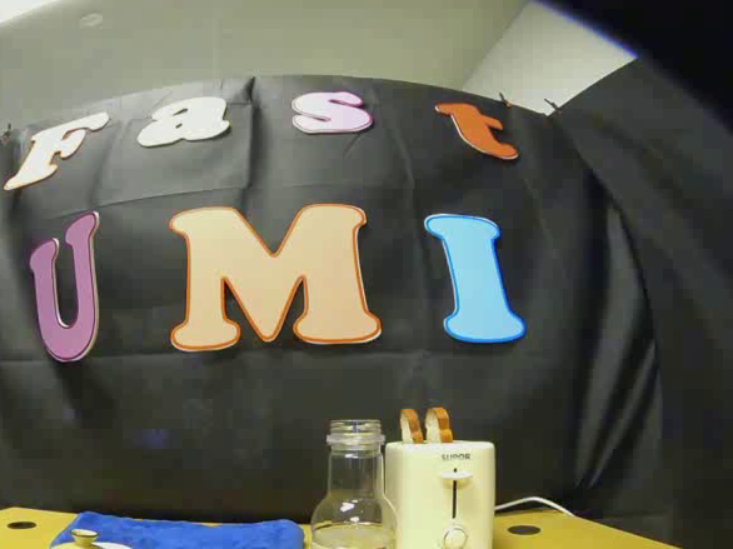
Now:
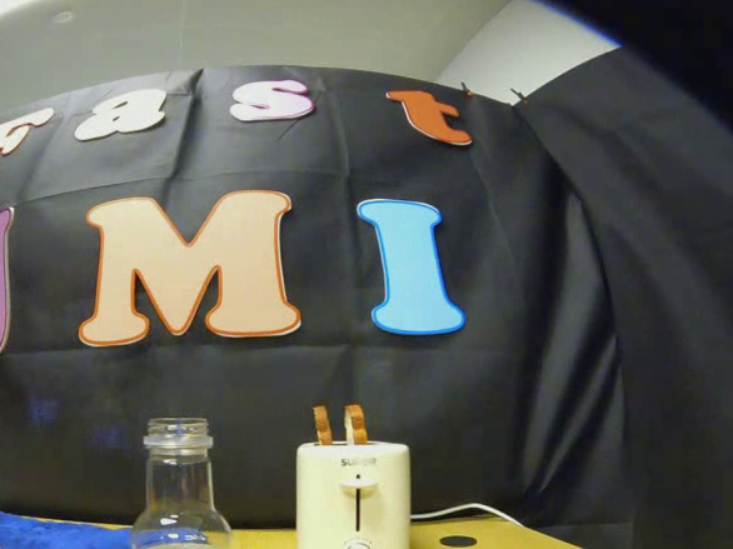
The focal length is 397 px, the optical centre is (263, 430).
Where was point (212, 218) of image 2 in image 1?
[293, 229]
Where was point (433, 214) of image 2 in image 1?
[493, 229]
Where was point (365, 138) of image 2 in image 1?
[425, 152]
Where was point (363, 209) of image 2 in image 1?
[430, 223]
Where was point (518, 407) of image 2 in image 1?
[571, 408]
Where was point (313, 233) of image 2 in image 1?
[386, 245]
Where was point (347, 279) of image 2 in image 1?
[419, 290]
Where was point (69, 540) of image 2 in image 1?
[177, 538]
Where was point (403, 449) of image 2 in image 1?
[488, 446]
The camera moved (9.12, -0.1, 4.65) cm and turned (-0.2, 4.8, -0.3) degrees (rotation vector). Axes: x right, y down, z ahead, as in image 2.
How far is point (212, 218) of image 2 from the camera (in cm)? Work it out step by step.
In image 1: (293, 229)
Lens distortion: too large to triangulate
Depth ≈ 60.1 cm
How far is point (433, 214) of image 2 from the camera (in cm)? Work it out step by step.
In image 1: (493, 229)
Lens distortion: too large to triangulate
Depth ≈ 60.1 cm
